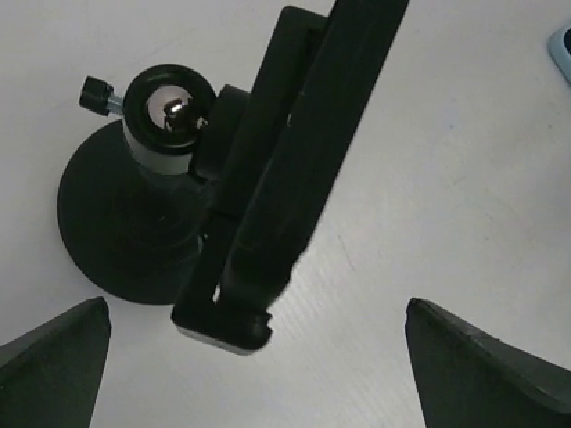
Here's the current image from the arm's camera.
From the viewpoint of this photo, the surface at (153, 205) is 11.7 inches away.
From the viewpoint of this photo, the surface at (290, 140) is 3.9 inches away.
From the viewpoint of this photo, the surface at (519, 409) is 3.3 inches away.
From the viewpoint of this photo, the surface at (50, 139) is 12.1 inches away.
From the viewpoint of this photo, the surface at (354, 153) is 13.8 inches away.
